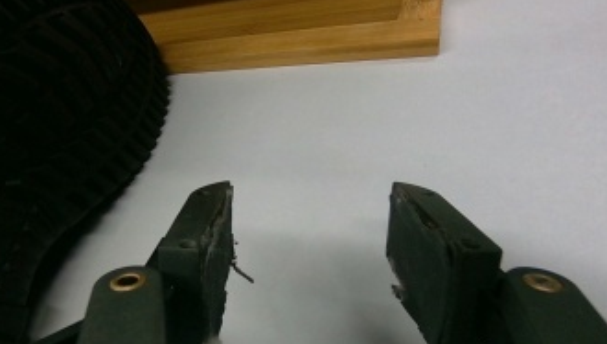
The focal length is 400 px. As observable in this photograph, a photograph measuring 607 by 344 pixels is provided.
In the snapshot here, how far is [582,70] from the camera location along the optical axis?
16.8 cm

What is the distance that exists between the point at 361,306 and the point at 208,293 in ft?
0.207

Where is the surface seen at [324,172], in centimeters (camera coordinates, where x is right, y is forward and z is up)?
(0.8, 16.4, 0.0)

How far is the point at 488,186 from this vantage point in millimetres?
142

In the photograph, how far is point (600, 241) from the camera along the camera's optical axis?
121mm

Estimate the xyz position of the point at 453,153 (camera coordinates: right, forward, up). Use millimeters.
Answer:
(56, 155, 7)

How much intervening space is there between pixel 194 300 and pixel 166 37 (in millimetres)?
250

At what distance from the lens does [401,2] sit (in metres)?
0.228

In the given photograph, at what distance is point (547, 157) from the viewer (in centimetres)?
14.5

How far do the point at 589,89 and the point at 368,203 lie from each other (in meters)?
0.096

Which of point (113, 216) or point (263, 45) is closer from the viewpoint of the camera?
point (113, 216)

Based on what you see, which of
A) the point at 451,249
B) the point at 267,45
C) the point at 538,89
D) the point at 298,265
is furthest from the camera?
the point at 267,45

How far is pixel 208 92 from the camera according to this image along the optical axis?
8.84 inches

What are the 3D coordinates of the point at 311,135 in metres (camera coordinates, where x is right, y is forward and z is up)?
(0.003, 0.181, 0.016)

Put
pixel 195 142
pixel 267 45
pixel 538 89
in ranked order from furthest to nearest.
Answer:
pixel 267 45
pixel 195 142
pixel 538 89

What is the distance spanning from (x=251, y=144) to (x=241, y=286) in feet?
0.235

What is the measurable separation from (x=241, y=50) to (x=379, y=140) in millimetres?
106

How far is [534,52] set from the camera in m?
0.183

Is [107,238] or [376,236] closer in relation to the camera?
[376,236]

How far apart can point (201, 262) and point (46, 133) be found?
0.119 m

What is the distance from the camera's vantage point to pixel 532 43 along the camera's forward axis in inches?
7.34

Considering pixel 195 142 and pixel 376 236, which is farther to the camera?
pixel 195 142

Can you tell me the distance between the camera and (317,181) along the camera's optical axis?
0.162m
